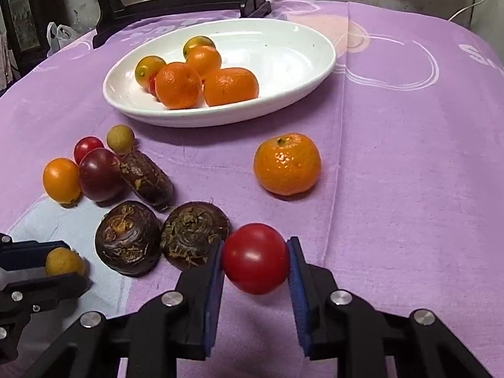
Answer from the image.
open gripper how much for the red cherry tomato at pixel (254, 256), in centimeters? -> Looks like 2.8 cm.
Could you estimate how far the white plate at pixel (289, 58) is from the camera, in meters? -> It's 0.308 m away.
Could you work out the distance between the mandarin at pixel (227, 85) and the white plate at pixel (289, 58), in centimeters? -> Somewhere around 13.8 cm.
